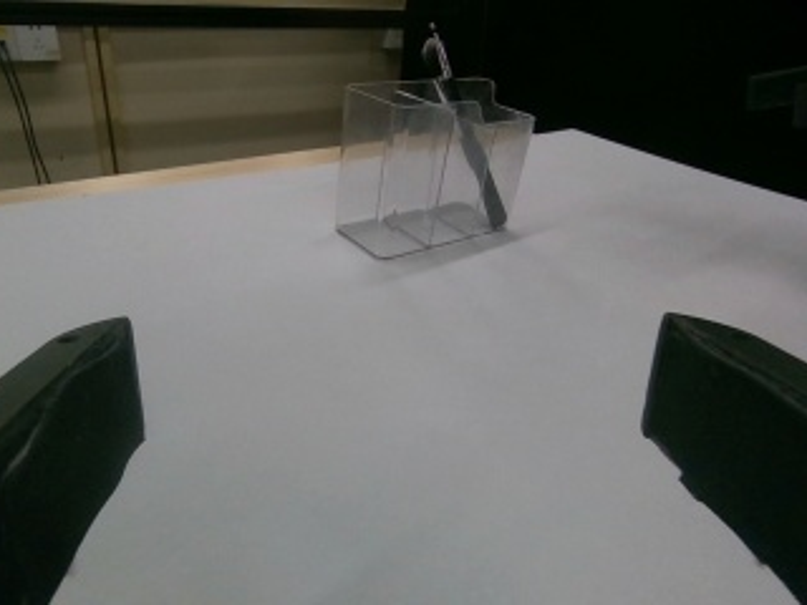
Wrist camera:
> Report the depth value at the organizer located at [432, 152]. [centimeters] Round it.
I'd say 34 centimeters.
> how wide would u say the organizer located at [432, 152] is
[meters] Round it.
Around 0.13 meters across.
